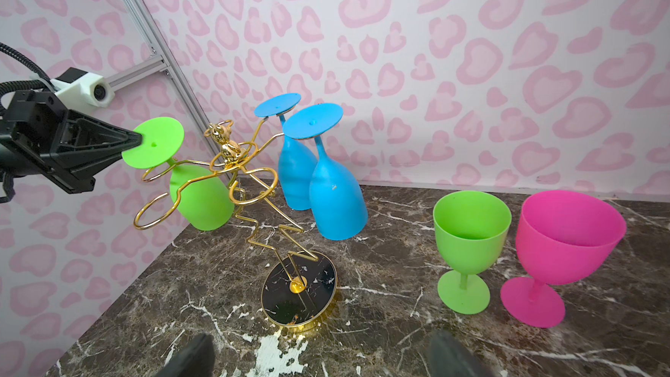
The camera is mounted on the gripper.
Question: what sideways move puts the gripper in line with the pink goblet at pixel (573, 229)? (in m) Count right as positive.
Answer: 0.32

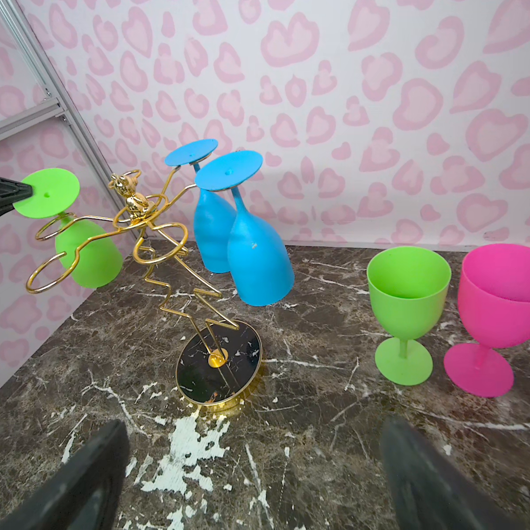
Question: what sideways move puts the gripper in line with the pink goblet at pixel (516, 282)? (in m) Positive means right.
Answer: 0.30

